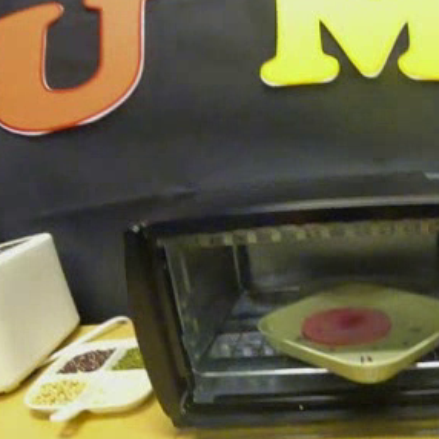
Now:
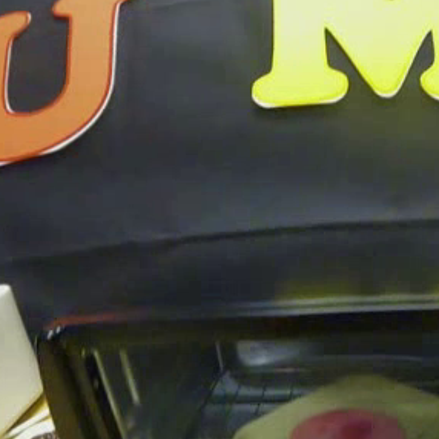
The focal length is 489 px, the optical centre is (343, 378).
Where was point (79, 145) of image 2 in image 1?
[111, 117]
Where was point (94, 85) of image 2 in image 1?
[125, 67]
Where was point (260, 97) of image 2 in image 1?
[267, 78]
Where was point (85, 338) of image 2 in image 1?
[158, 232]
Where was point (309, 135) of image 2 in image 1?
[308, 108]
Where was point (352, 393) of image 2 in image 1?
[347, 295]
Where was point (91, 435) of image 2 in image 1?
[157, 306]
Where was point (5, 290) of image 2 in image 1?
[46, 238]
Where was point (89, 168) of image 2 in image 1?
[119, 135]
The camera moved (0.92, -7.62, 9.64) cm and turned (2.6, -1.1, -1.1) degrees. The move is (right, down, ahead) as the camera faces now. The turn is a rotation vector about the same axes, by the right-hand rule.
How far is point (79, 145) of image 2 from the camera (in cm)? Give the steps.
Match in image 1: (111, 117)
Lens distortion: too large to triangulate
Depth by eye ≈ 45.4 cm
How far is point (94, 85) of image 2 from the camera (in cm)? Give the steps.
Match in image 1: (125, 67)
Lens distortion: too large to triangulate
Depth by eye ≈ 42.4 cm
